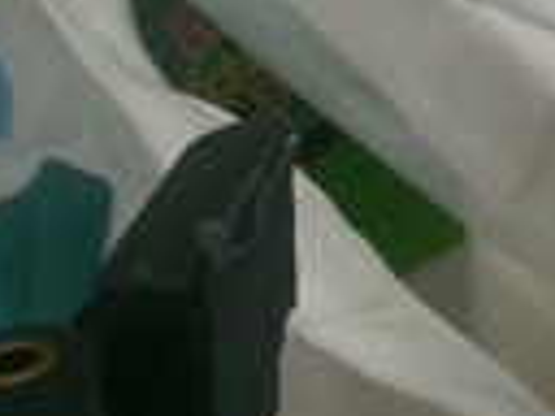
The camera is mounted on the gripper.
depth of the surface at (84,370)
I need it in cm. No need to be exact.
7cm or so.

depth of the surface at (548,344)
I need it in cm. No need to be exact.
27cm or so.

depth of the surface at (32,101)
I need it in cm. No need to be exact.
30cm or so.

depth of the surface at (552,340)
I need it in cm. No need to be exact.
27cm or so.

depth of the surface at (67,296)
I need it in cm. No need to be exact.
28cm or so.

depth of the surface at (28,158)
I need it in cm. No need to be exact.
30cm or so.

